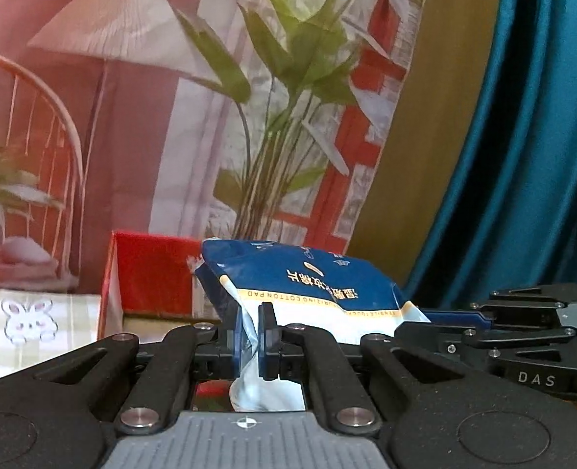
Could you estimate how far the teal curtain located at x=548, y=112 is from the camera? 502 mm
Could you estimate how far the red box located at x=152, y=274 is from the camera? 421 mm
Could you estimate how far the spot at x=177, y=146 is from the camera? 514 mm
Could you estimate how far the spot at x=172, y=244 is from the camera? 414 mm
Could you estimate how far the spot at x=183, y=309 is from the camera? 456 mm
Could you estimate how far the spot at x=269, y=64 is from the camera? 510 mm
